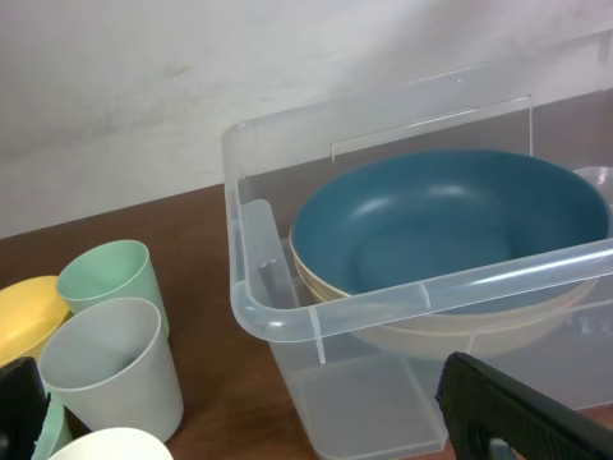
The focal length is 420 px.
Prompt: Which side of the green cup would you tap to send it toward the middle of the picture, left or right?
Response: left

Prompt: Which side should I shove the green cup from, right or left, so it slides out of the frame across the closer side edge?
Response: right

